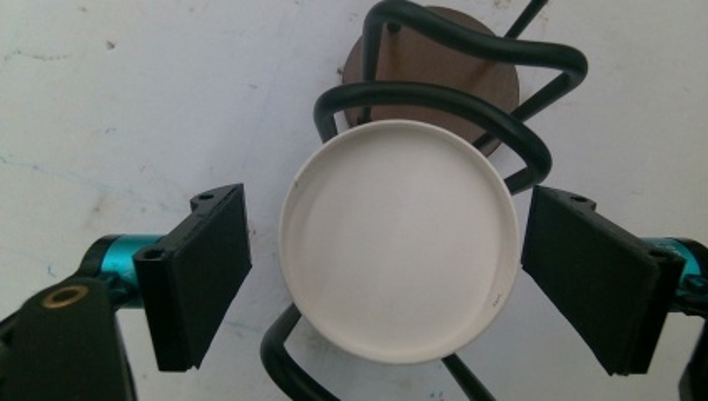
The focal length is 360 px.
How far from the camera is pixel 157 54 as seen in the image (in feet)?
0.774

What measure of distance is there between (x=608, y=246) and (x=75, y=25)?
31.6cm

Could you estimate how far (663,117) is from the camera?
0.740ft

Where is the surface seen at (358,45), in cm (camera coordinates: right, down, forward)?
(0.2, -9.5, 22.3)

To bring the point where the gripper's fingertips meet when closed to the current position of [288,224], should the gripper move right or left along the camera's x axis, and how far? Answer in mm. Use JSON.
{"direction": "left", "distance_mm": 25}

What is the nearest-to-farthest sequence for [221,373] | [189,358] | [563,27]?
1. [189,358]
2. [221,373]
3. [563,27]

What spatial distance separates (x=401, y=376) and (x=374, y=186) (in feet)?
0.530

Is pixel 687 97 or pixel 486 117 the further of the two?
pixel 687 97

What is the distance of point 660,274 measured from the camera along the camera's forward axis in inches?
2.51

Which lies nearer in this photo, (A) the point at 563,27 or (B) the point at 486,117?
(B) the point at 486,117

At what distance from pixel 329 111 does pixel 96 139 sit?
0.667ft

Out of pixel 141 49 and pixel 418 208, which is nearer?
pixel 418 208

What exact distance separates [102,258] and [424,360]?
0.239ft

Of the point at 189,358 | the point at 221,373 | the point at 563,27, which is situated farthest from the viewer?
the point at 563,27

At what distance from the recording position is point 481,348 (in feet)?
0.686

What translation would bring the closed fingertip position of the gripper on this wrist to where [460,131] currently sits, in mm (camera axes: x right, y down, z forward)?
(53, -49, 102)

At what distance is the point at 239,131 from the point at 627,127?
0.243 m

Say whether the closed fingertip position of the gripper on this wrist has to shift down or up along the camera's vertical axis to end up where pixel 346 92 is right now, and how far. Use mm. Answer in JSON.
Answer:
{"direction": "up", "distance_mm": 36}

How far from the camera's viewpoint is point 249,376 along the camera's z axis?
0.690 feet

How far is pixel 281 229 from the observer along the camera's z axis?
83 mm

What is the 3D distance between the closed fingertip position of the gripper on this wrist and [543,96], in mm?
72

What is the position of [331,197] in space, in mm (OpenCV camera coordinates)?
(-5, -1, 87)

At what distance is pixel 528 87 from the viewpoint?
229 millimetres

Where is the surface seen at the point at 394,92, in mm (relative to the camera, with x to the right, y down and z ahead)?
(11, -28, 95)

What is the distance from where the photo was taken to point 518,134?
0.091 m

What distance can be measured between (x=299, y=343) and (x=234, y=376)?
42 mm

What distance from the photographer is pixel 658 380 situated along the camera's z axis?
206mm
